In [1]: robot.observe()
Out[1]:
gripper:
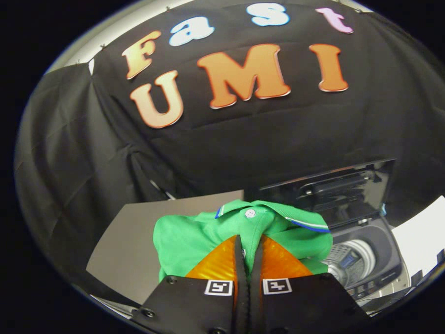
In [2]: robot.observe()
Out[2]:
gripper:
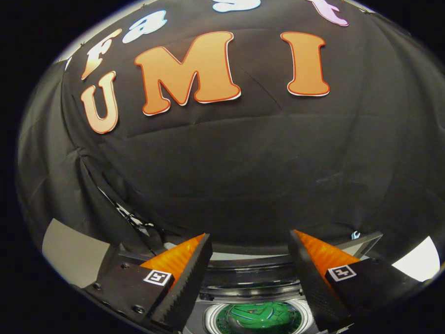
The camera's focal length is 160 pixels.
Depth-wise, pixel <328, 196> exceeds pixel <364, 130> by 0.212 m.
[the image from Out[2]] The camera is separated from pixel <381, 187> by 0.534 m.
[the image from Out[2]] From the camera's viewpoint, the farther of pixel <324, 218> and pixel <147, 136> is pixel <324, 218>.
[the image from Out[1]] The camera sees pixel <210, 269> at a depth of 0.082 m.
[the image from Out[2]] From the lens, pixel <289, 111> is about 0.521 m away.
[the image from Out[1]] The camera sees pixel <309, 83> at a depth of 0.575 m.
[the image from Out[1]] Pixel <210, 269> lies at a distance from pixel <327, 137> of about 0.891 m.
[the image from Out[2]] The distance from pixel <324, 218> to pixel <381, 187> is 0.420 m.
